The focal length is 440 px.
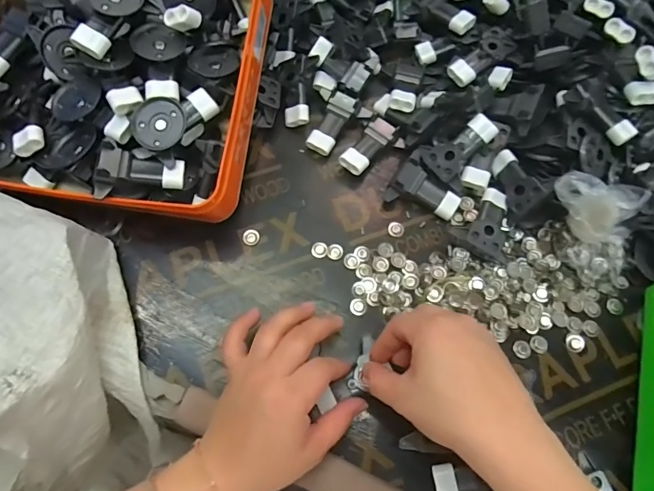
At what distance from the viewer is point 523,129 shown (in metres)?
0.40

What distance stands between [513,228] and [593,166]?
0.267ft

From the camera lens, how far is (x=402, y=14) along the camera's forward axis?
47.6 cm

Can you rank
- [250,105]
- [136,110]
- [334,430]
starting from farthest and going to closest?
[250,105] → [136,110] → [334,430]

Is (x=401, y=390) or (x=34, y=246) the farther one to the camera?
(x=34, y=246)

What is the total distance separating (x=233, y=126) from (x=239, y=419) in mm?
222

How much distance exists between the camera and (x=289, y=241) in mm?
405

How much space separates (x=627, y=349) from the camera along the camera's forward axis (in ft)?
1.25

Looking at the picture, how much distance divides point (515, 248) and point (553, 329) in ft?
0.26

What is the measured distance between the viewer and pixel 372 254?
0.40 m

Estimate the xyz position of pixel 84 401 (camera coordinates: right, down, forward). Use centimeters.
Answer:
(-17.9, 11.5, 32.4)

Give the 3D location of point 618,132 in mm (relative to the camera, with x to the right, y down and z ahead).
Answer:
(249, -96, 376)

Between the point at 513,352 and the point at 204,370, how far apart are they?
0.26 m

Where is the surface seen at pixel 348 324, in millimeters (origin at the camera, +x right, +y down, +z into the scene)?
(18, 69, 382)

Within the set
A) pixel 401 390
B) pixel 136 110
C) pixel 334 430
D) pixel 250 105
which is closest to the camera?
pixel 401 390

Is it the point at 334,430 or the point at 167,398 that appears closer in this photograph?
the point at 334,430

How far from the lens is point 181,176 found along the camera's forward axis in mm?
358

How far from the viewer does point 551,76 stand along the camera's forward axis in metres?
0.44

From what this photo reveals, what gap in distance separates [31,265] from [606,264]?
0.46 meters

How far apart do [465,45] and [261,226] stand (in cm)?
28.3

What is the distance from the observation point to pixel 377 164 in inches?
17.20

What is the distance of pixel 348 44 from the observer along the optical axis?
42.0 centimetres

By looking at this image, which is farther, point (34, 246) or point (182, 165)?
point (182, 165)
